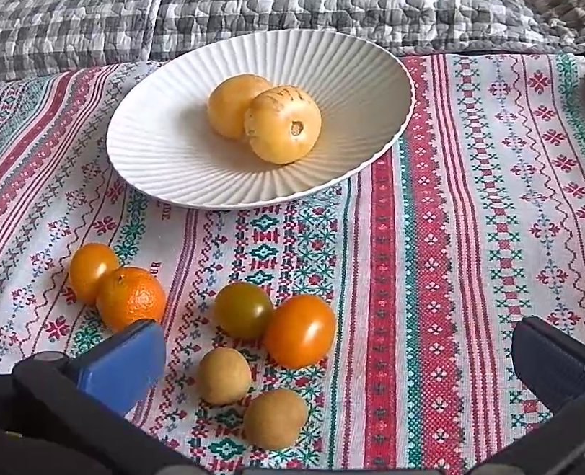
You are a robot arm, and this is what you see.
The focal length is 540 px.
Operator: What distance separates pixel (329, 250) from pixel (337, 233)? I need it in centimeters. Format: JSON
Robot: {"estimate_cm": 1.1}
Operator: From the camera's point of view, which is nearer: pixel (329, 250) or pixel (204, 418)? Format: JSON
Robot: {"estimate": "pixel (204, 418)"}
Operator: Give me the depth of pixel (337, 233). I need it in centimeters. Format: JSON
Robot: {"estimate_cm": 30.9}
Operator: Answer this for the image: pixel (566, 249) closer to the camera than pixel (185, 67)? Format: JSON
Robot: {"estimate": true}
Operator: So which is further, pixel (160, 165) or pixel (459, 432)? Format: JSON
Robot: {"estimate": "pixel (160, 165)"}
